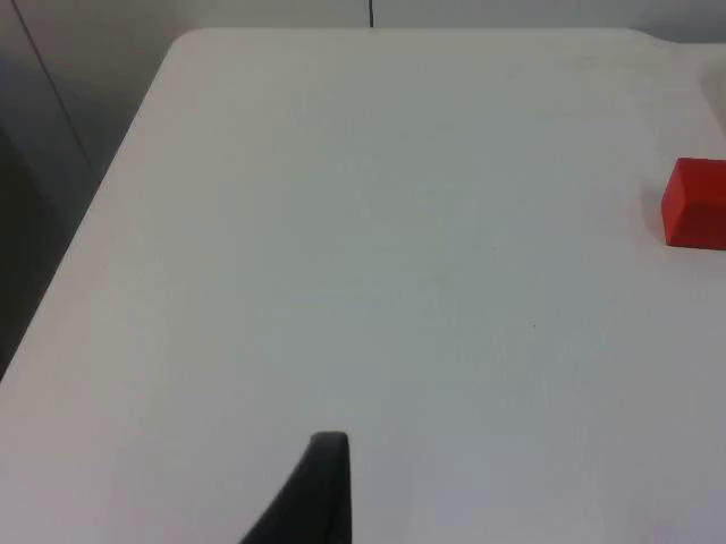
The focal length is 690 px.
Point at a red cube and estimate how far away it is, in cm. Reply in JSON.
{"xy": [693, 204], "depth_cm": 50.2}
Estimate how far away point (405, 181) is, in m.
0.603
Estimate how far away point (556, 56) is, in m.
0.723
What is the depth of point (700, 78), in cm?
68.8
